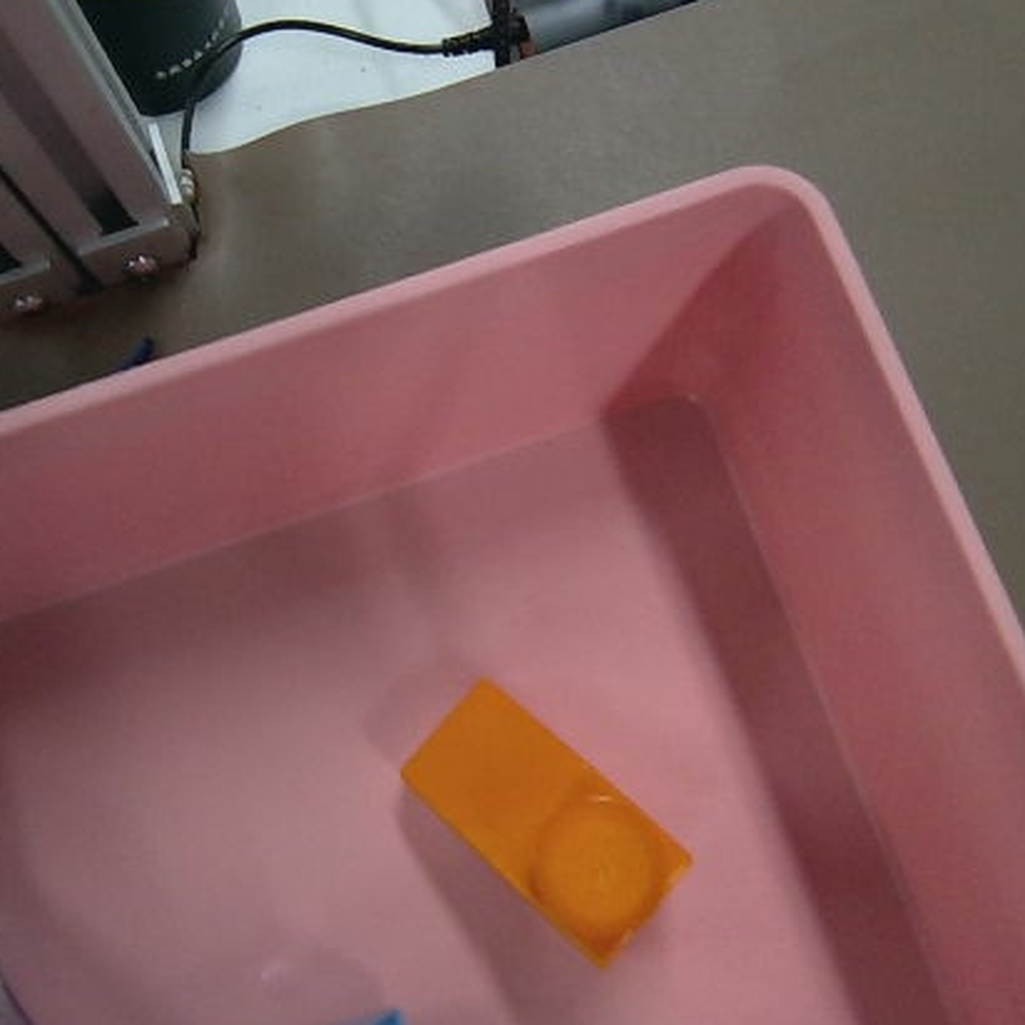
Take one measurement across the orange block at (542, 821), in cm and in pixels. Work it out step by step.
True size ≈ 3.1 cm
Edge pixels: (498, 871), (593, 766)
Apparent size = sqrt((593 - 498)^2 + (871 - 766)^2) = 142 px
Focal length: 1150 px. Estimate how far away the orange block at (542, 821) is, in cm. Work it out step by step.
Distance = focal length * true size / apparent size = 1150 * 3.1 / 142 = 25.1 cm
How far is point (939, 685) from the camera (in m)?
0.229
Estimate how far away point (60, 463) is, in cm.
23.6
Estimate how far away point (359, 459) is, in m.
0.289
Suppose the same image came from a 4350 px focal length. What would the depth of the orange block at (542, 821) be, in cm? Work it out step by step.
Distance = focal length * true size / apparent size = 4350 * 3.1 / 142 = 95.0 cm
